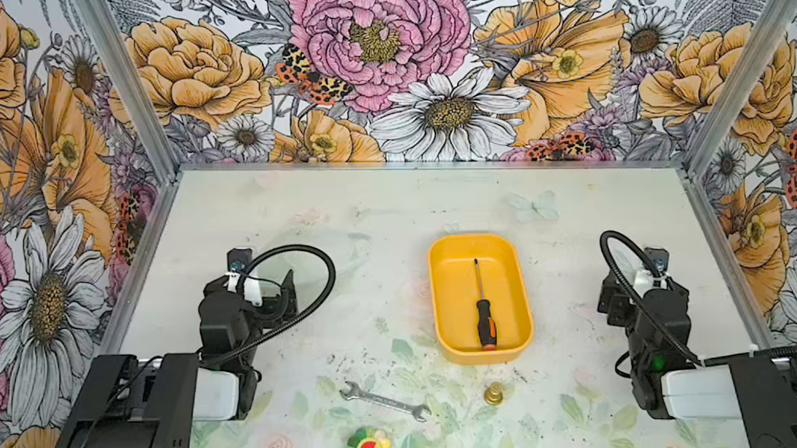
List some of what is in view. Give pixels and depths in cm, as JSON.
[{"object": "orange black handled screwdriver", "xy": [488, 332], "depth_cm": 94.7}, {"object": "silver metal wrench", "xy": [354, 393], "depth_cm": 90.3}, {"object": "rainbow flower toy", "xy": [367, 447], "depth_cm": 83.6}, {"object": "yellow plastic bin", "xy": [504, 275], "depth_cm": 105.6}]
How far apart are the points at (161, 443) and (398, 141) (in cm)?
87.0
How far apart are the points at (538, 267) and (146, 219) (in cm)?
83.8
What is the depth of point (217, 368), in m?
0.747
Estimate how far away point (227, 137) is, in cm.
122.1
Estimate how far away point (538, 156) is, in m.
1.276
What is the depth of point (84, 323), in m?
0.958
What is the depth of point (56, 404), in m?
0.885
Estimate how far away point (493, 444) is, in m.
0.857
